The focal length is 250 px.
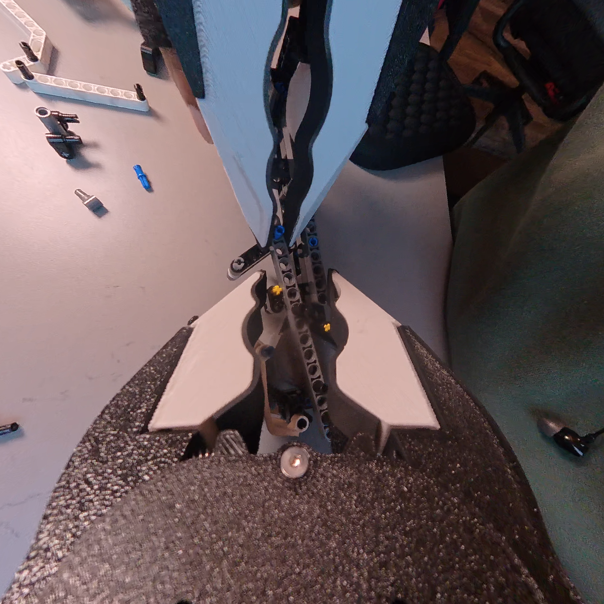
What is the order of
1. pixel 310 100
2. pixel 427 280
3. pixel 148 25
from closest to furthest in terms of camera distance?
1. pixel 148 25
2. pixel 310 100
3. pixel 427 280

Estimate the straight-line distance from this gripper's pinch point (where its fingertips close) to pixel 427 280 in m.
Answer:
0.14

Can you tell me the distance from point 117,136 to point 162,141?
2.9cm

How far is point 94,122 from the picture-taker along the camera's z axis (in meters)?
0.18

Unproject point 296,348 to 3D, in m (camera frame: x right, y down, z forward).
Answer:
(-0.003, 0.024, 0.132)

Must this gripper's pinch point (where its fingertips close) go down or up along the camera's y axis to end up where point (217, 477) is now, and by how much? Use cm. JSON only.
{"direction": "down", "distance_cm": 4.9}

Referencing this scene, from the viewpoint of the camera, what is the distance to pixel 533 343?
6.16 inches

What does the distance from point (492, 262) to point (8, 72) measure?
35.3 centimetres

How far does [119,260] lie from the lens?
0.16 m

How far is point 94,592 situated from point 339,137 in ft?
0.43

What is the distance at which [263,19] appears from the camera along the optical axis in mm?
72

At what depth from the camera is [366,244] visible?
0.22 m

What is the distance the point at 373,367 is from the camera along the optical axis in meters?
0.08

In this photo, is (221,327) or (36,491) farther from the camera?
(36,491)

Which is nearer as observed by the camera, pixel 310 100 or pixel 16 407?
pixel 310 100

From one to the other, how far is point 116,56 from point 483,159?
46.3 cm

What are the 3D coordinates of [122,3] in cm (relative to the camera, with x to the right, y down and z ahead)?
(-14.5, -24.1, 20.5)

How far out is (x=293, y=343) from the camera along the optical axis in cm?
13.8

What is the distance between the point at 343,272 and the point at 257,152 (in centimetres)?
12.8

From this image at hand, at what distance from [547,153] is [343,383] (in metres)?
0.27

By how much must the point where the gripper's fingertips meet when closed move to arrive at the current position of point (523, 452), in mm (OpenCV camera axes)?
(142, 111, 9)

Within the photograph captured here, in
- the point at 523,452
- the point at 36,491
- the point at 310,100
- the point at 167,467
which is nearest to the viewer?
the point at 167,467

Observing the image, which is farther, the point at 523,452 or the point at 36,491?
the point at 523,452

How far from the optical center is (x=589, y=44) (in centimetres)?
92.1

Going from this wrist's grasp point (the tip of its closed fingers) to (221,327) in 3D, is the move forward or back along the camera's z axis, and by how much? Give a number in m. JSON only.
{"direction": "back", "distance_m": 0.059}

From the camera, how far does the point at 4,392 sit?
0.13 meters

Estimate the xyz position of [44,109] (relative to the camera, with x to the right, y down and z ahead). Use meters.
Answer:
(-0.151, -0.113, 0.148)
